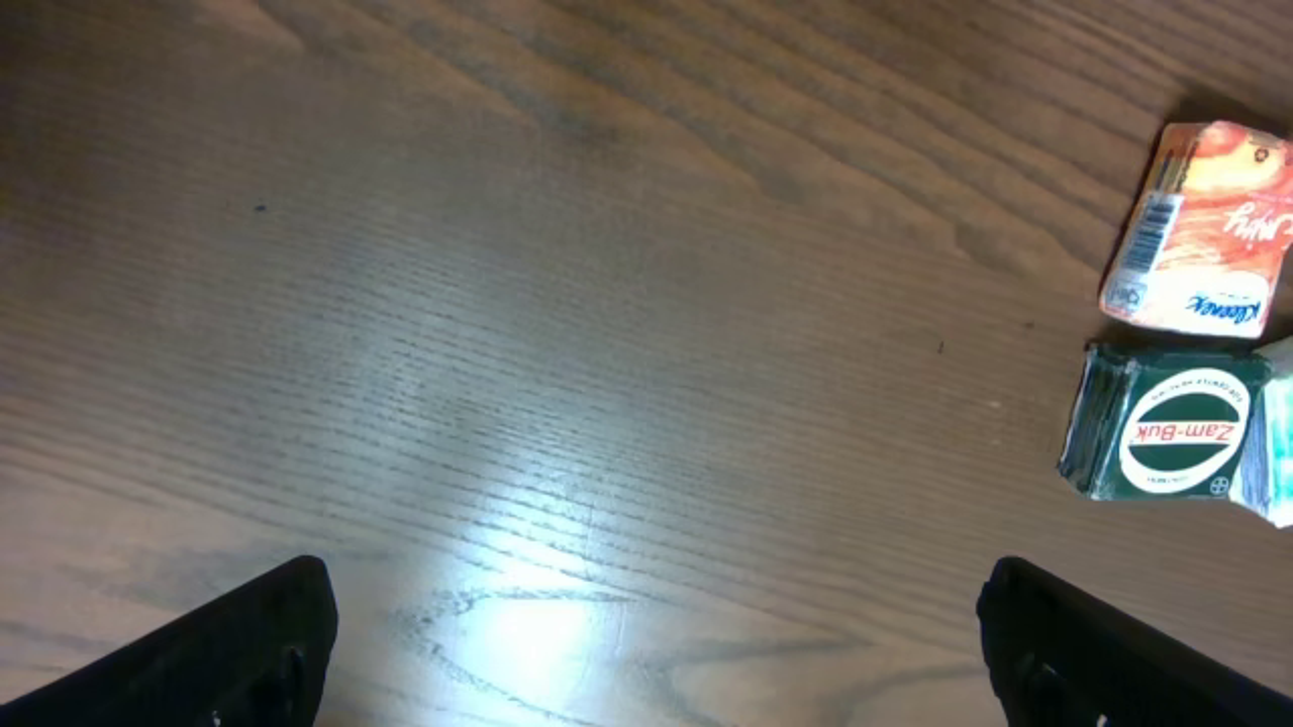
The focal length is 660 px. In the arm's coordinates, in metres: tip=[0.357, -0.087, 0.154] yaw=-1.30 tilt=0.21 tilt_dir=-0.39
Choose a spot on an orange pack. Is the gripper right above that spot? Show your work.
Orange pack: pixel (1192, 279)
Where the gripper would land: (594, 329)
Gap right in the image ~ 0.220 m
Gap up in the image ~ 0.022 m
Image right, in the arm's axes = (cos(yaw), sin(yaw)) = (cos(-1.30), sin(-1.30)) = (0.267, -0.964)
Image up, in the arm's axes = (-sin(yaw), cos(yaw)) = (0.964, 0.267)
Move = gap right * image right + gap up * image up = 0.220 * (0.267, -0.964) + 0.022 * (0.964, 0.267) = (0.080, -0.206) m
New position = tip + move = (0.357, -0.087) + (0.080, -0.206) = (0.437, -0.293) m
Distance to move = sqrt(0.080**2 + (-0.206)**2) = 0.221 m
Lined up (within 0.02 m)? 0.221 >= 0.02, so no
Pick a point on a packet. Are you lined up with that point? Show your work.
Packet: pixel (1164, 400)
Where the gripper would land: (594, 329)
Gap right in the image ~ 0.224 m
Gap up in the image ~ -0.027 m
Image right, in the arm's axes = (cos(yaw), sin(yaw)) = (cos(-1.30), sin(-1.30)) = (0.267, -0.964)
Image up, in the arm's axes = (-sin(yaw), cos(yaw)) = (0.964, 0.267)
Move = gap right * image right + gap up * image up = 0.224 * (0.267, -0.964) + (-0.027) * (0.964, 0.267) = (0.034, -0.223) m
New position = tip + move = (0.357, -0.087) + (0.034, -0.223) = (0.391, -0.310) m
Distance to move = sqrt(0.034**2 + (-0.223)**2) = 0.226 m
Lined up (within 0.02 m)? 0.226 >= 0.02, so no
